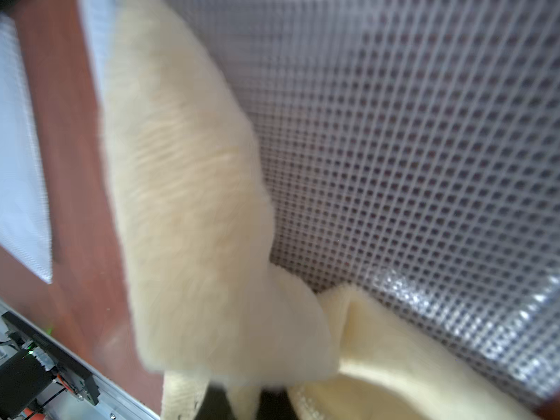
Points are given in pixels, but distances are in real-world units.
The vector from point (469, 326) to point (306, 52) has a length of 9.4 centimetres.
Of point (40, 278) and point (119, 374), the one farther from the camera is point (119, 374).
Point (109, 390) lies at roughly 27.0 centimetres from the camera.
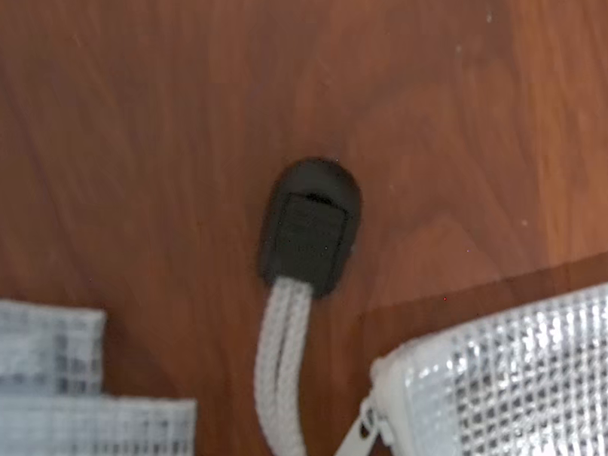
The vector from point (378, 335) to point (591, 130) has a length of 5.6 centimetres.
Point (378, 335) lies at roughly 9.4 centimetres from the camera.
